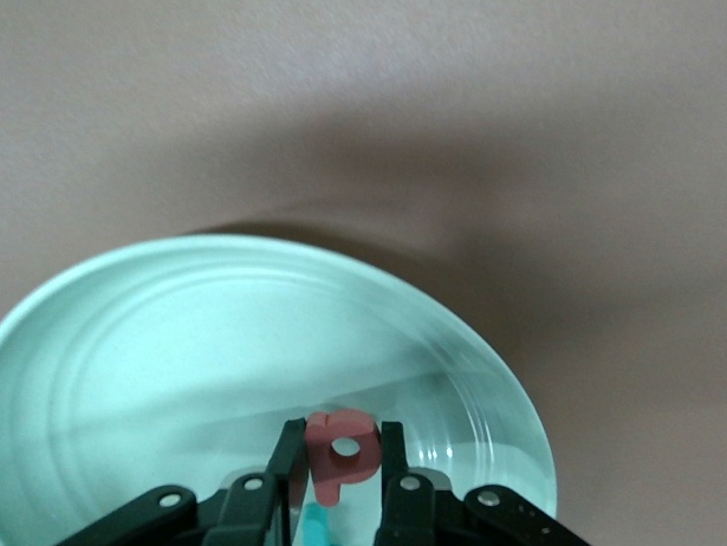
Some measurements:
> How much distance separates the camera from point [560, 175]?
~13.6 cm.
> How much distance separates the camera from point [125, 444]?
~17.6 cm.
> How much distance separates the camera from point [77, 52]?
~13.2 cm.
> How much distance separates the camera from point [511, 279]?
~14.8 cm.
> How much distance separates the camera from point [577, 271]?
~14.6 cm.
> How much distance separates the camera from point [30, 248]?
~15.4 cm.
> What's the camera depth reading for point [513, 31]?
~12.3 cm.
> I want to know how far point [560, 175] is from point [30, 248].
~17.3 cm.
